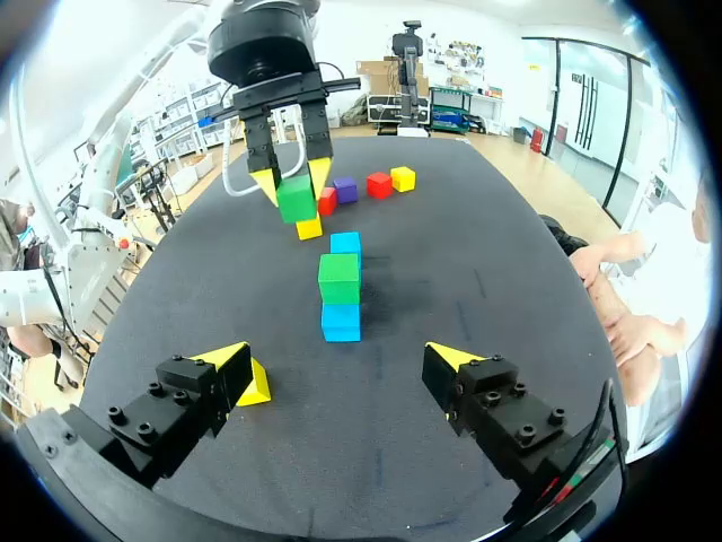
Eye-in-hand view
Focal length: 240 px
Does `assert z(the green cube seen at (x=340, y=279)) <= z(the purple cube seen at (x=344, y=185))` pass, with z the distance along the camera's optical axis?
yes
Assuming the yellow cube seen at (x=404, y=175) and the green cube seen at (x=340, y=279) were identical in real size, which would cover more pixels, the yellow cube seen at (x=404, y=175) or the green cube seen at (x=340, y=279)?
the green cube
